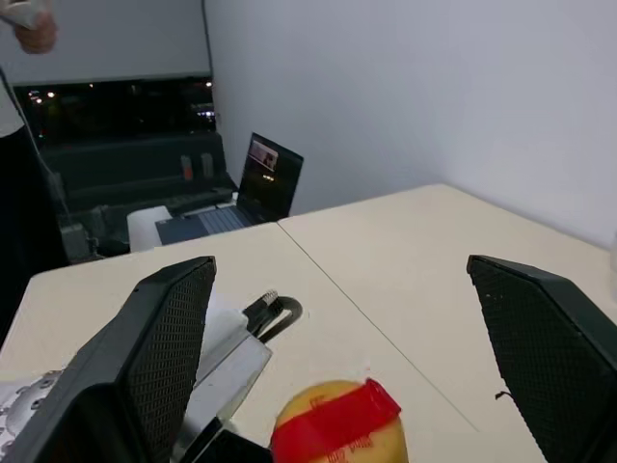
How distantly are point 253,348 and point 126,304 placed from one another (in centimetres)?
7.5

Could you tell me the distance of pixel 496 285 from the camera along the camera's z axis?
0.296ft

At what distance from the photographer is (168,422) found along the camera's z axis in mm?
71

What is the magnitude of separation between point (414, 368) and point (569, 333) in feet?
1.11

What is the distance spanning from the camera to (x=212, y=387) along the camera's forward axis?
0.411 ft

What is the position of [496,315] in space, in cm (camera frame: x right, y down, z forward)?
(4.6, 2.0, 9.0)

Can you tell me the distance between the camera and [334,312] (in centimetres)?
46.0

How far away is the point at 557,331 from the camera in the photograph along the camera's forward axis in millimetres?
68

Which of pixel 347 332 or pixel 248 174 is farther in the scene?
pixel 248 174

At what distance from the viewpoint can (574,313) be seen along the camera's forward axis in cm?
6.7

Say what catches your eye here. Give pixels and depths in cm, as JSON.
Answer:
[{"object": "yellow cap", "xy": [338, 425], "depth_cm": 12.2}]

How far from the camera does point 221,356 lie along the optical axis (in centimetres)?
13.1

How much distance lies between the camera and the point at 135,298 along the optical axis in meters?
0.07

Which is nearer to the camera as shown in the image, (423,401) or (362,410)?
(362,410)

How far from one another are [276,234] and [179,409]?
22.19 inches

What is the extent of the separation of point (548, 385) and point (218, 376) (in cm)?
9.6

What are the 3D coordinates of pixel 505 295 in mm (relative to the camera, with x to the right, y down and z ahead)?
(45, 14, 85)

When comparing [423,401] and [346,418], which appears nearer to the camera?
[346,418]
